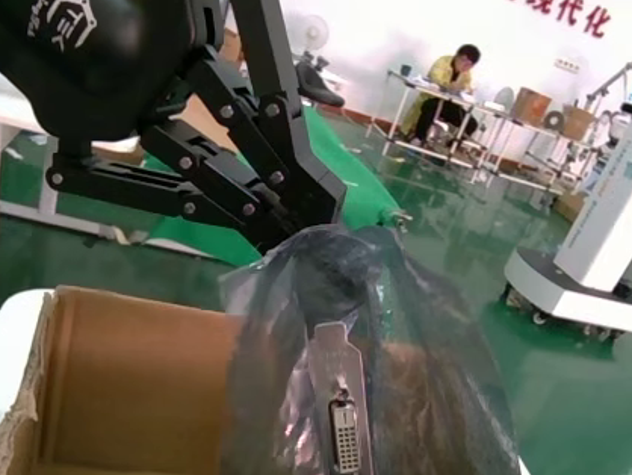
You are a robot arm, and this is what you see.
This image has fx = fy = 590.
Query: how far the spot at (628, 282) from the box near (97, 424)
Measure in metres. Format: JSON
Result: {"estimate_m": 3.38}
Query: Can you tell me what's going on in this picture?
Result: A black robotic gripper holds a clear plastic bag with a metal piece visible in it above a cardboard box, while a person in yellow sits at a table in the background of a green-floored room.
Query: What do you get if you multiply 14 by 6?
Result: 14 multiplied by 6 is 84.
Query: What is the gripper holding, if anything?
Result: A clear plastic bag
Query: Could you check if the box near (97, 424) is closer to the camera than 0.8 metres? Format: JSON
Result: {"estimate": true}
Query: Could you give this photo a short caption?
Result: Robot gripper at work indoors
